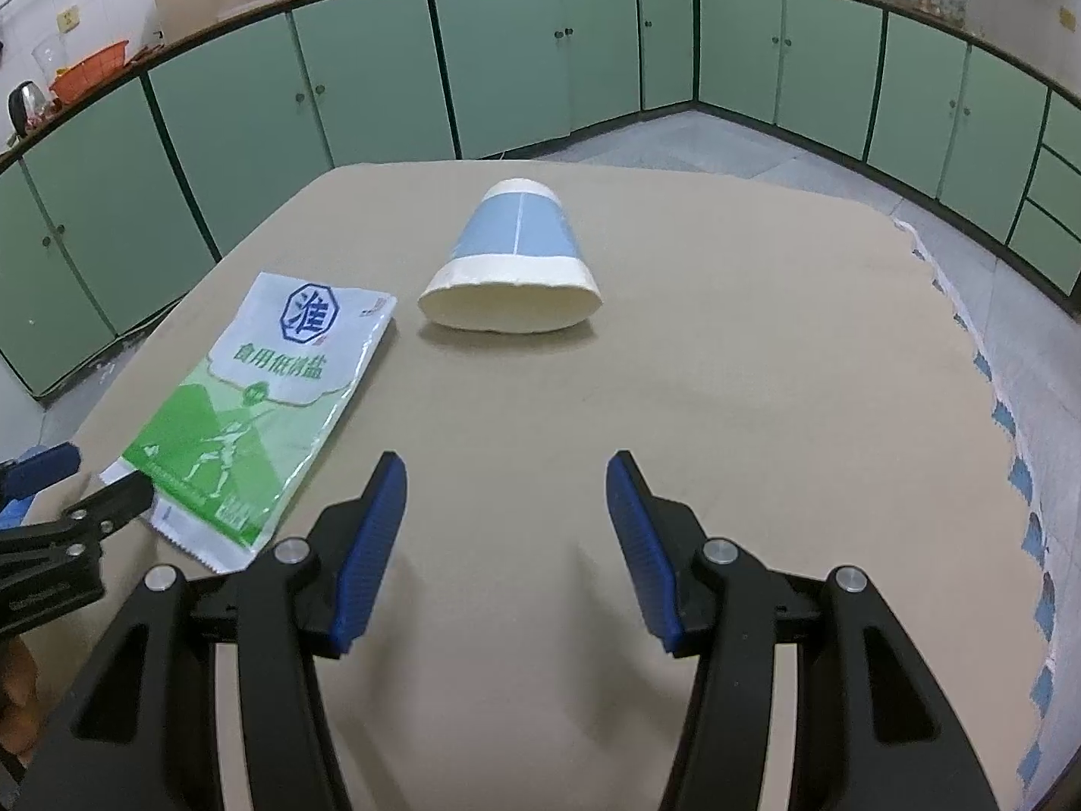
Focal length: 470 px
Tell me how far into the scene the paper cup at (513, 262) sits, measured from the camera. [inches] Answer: 8.2
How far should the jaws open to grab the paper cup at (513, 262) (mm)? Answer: 84
